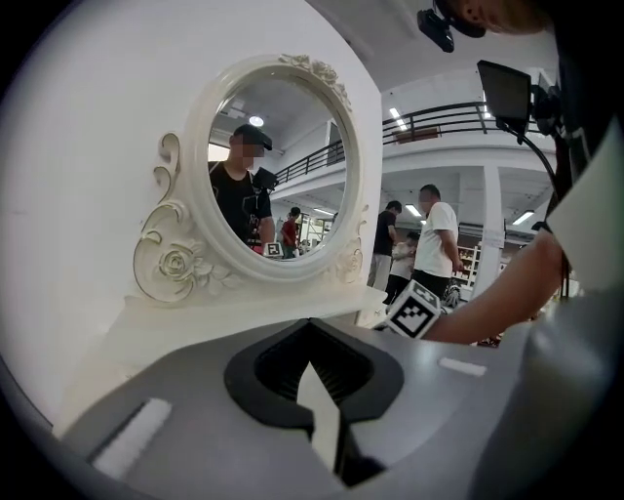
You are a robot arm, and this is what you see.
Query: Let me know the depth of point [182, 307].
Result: 22.3cm or so.
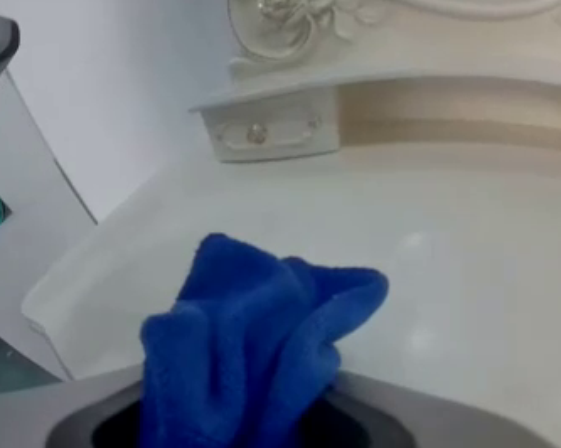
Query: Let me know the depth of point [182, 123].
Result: 50.0cm or so.
